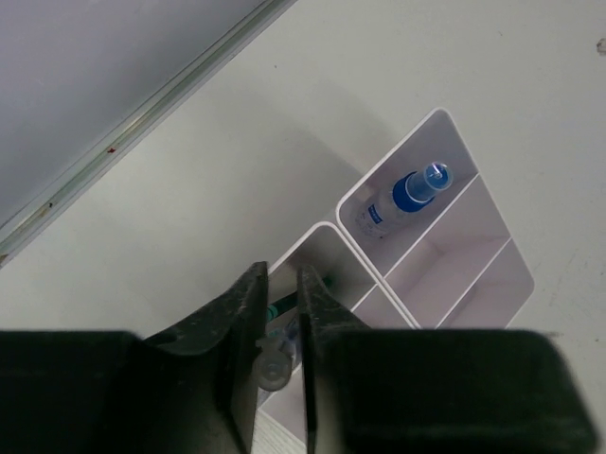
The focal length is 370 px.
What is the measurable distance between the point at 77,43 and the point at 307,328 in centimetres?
29.6

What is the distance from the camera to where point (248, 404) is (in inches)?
3.64

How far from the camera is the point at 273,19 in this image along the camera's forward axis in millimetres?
362

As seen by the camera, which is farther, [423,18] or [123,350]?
[423,18]

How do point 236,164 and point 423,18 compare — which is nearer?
point 236,164

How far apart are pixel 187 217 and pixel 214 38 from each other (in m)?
0.200

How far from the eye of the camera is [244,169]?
0.334m

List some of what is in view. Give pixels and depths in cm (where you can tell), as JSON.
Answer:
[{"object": "green pen", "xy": [284, 305]}, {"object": "blue-capped bottle", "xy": [407, 193], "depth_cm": 22.7}, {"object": "tray", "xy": [494, 276], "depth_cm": 30.1}, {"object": "thin clear-ended pen", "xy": [273, 364]}]

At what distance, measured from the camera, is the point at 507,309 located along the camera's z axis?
275 mm

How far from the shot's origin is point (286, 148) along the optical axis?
0.341 meters

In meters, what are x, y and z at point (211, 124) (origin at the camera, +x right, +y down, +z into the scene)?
(-0.077, -0.097, 0.338)

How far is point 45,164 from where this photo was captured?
0.336 metres

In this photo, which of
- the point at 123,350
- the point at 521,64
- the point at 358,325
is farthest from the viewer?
the point at 521,64

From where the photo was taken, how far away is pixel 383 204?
10.00 inches

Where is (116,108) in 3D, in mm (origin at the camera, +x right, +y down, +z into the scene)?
(-172, -117, 354)

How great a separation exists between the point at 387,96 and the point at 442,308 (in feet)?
0.704

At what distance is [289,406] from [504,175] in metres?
0.291

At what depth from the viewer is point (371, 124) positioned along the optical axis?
1.159 ft
